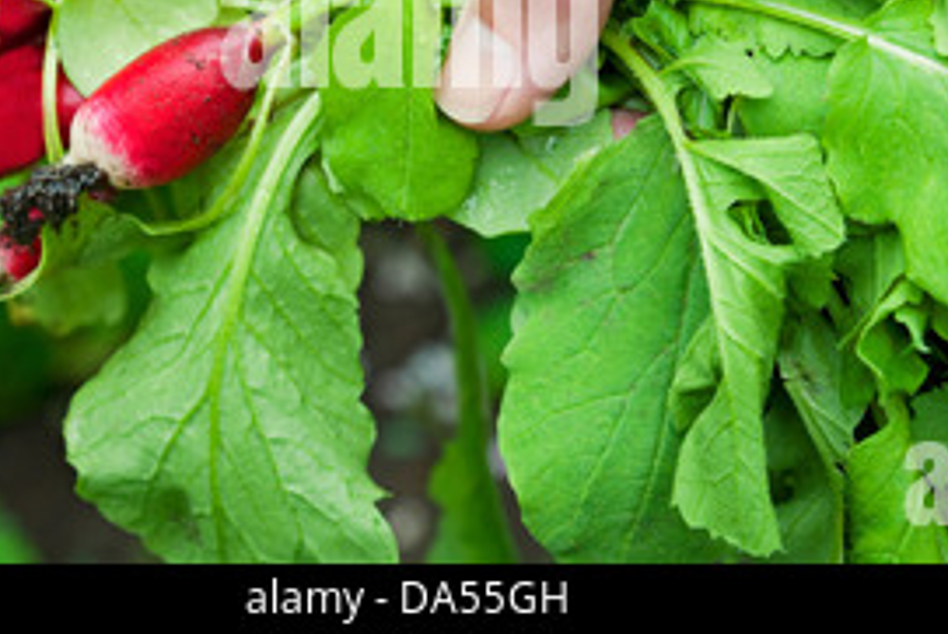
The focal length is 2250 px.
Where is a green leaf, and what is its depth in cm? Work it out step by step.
Pixel: (243, 390)
Edge pixels: (211, 558), (295, 106)
Apparent size = sqrt((295 - 211)^2 + (558 - 106)^2) = 460 px
Real size ≈ 8.1 cm
Distance from the camera = focal length * real size / apparent size = 2250 * 8.1 / 460 = 39.6 cm
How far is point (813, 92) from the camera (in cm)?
38.7
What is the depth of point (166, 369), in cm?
40.2
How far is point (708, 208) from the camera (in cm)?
38.2
